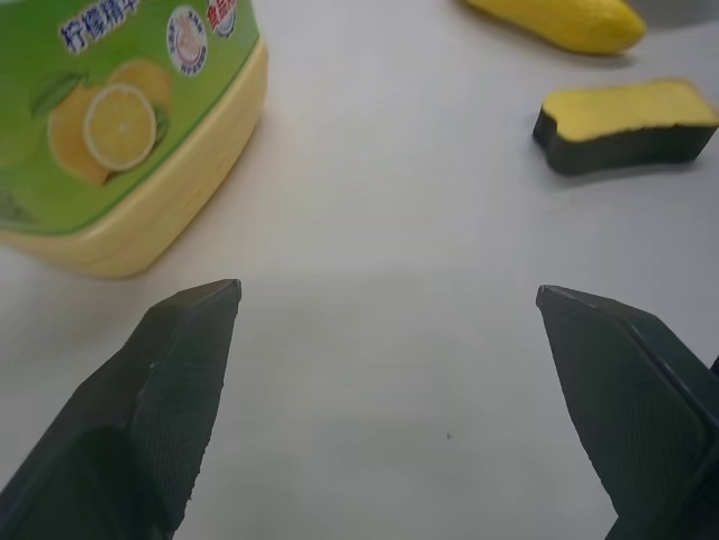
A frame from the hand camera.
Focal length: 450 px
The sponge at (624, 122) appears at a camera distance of 189 millimetres.
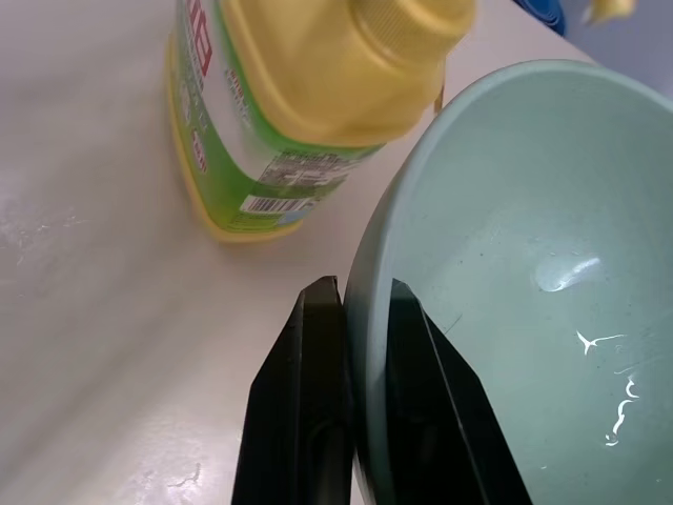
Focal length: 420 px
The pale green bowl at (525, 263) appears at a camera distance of 133 millimetres.
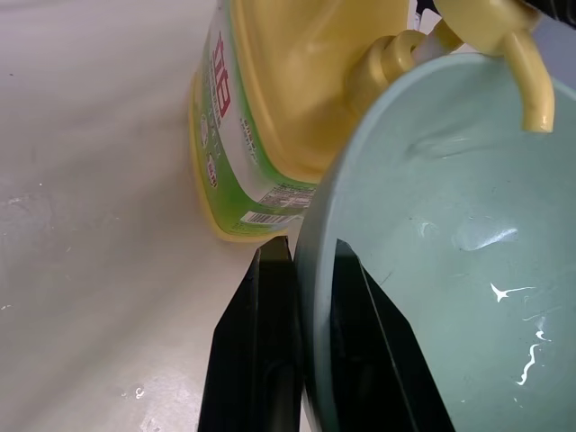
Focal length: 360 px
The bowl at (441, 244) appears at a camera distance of 134 millimetres.
